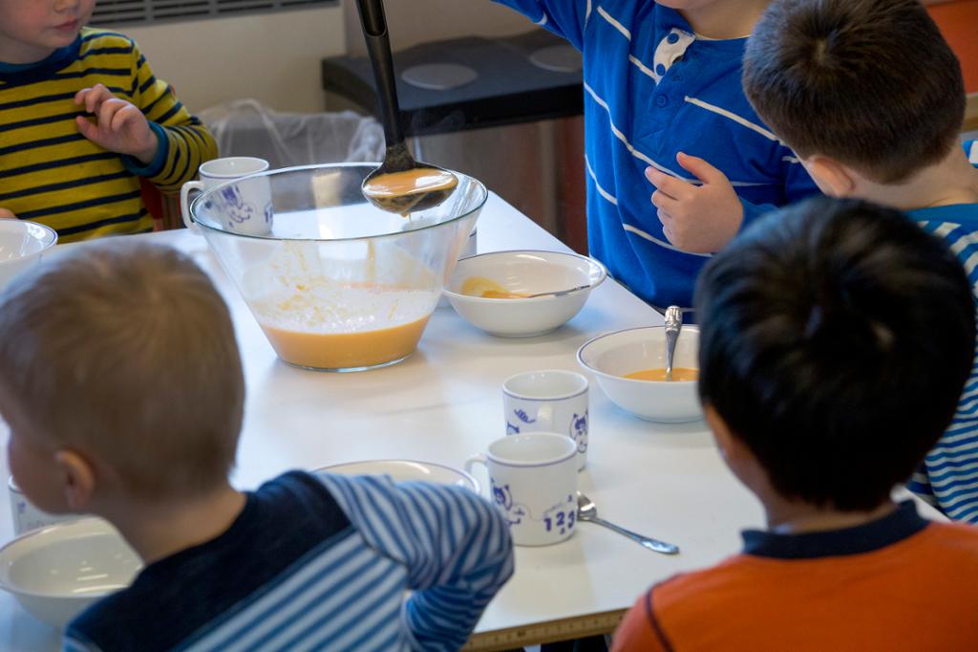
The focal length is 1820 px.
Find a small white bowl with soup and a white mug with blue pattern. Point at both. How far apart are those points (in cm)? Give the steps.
Small white bowl with soup: at (513, 286), depth ≈ 193.3 cm
White mug with blue pattern: at (533, 485), depth ≈ 144.0 cm
Gap in the image plane ≈ 16.8 cm
Depth gap = 193.3 - 144.0 = 49.3 cm
Distance = √(gap in the image plane² + depth gap²) = √(16.8² + 49.3²) = 52.1 cm
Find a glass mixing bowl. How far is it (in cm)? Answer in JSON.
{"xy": [333, 260], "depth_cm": 172.3}
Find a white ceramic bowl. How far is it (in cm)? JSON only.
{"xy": [405, 471], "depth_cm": 152.7}
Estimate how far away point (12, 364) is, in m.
1.21
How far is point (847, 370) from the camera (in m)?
1.18
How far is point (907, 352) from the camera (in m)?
1.19
